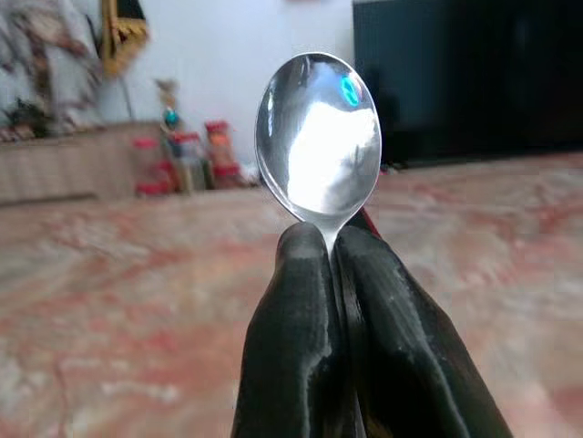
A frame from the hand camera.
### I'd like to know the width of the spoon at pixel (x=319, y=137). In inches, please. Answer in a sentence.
The breadth of the spoon at pixel (x=319, y=137) is about 1.8 in.

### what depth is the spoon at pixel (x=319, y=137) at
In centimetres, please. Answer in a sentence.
From the lens, the spoon at pixel (x=319, y=137) is about 11.7 cm away.

